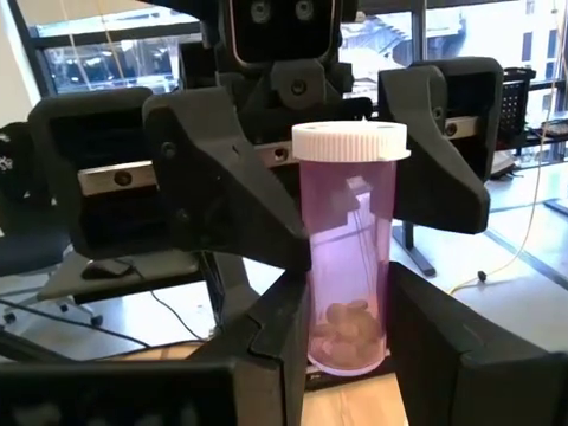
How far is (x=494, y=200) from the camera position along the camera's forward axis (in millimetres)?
3156

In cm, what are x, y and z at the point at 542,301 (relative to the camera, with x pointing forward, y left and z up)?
(192.4, -137.5, -47.0)

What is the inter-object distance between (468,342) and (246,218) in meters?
0.07

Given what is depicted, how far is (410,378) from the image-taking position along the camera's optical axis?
0.259 ft

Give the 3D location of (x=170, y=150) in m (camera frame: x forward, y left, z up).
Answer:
(0.129, 0.037, 0.021)

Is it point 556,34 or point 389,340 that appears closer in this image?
point 389,340

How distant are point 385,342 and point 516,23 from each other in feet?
14.12

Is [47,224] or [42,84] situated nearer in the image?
[47,224]

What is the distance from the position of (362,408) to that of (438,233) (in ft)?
8.13

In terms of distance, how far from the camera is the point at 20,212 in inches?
90.87

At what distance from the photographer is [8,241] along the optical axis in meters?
2.23

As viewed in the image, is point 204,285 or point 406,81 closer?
point 406,81

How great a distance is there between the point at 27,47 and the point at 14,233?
64.15 inches

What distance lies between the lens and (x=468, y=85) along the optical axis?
16.2 centimetres

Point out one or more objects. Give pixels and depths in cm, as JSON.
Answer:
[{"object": "pink medicine bottle", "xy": [348, 256], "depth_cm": 9.3}]

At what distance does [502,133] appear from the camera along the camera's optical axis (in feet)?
6.60

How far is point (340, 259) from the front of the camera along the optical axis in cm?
9.4

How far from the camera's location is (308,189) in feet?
0.30
